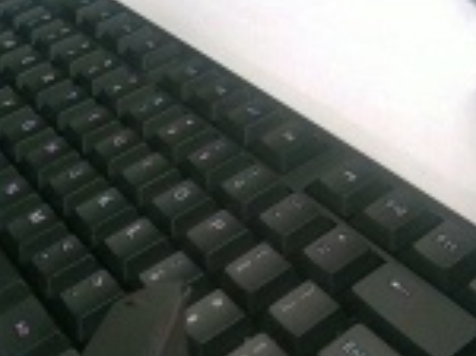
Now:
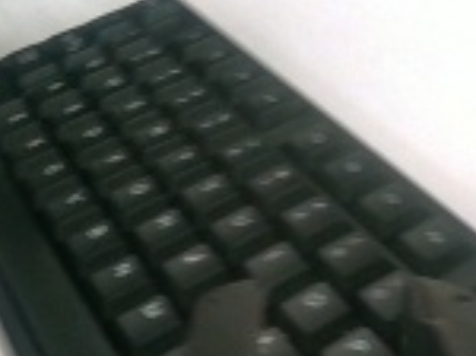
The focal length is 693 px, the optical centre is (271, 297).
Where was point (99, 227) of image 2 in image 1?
out of view
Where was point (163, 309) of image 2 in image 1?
[47, 215]
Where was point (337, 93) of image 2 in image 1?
[221, 46]
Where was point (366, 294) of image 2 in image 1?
[227, 184]
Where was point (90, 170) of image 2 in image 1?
out of view
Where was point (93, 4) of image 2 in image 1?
out of view
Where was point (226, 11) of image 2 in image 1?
out of view
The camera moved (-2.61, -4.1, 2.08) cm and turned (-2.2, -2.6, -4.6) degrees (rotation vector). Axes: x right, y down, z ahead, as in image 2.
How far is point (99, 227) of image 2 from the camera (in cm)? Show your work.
Same point in image 1: out of view, so can't triangulate
Depth ≈ 21.1 cm
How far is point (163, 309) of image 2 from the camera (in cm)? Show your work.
Same point in image 1: (47, 215)
Lens distortion: small
With the camera's turn undone = (47, 215) rotated by (2.2, 2.6, 4.6) degrees = (88, 173)
Parallax in y = 173 - 309 = -136 px
Pixels from centre = 173 - 297 = -124 px
Depth = (focal length · move down - pixels from centre · move ahead) / parallax = (693 · (-4.1) - (-124) · 2.08) / (-136) = (-2841.3 - (-257.92)) / (-136) = -2583.38 / (-136) = 19.0 cm
